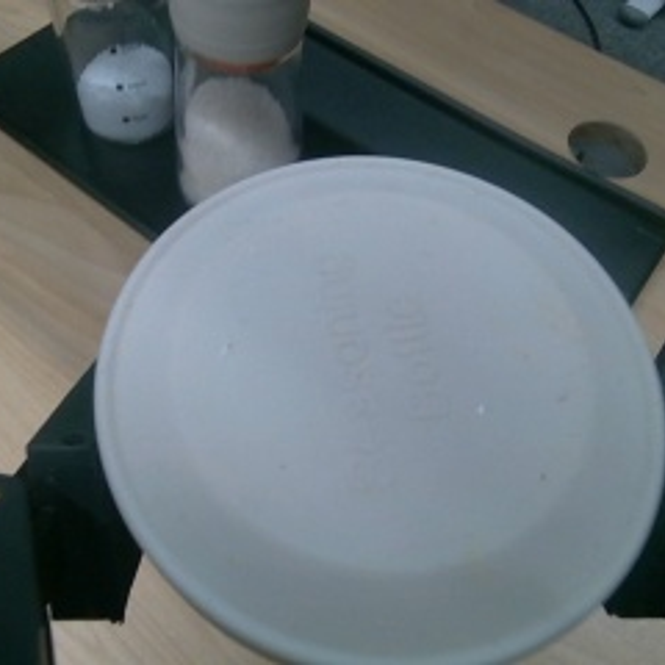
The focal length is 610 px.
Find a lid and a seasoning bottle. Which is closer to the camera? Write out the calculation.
Lid: at (383, 417), depth ≈ 7.0 cm
Seasoning bottle: at (239, 34), depth ≈ 23.1 cm
Comparison: 7.0 < 23.1
Answer: lid
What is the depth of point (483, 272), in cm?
7.9
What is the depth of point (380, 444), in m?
0.069
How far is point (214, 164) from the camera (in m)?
0.297
